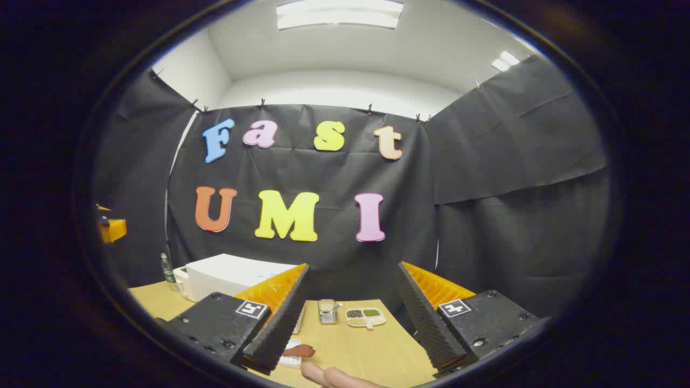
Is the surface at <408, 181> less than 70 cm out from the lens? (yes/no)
no
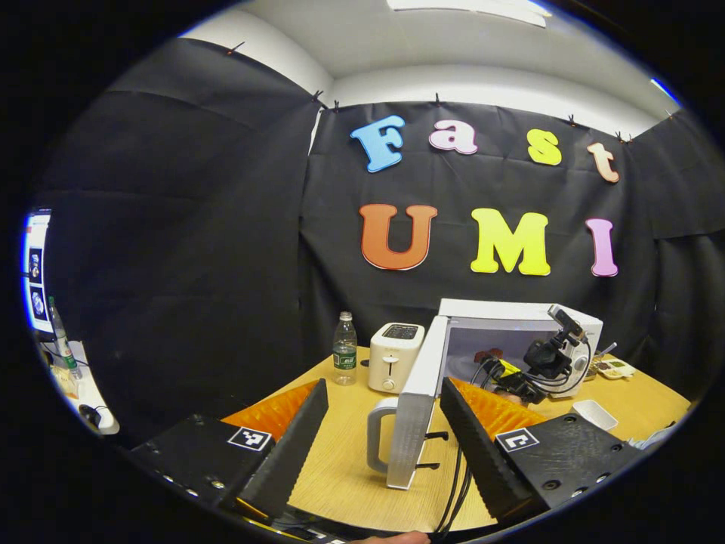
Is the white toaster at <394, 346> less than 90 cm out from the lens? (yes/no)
yes
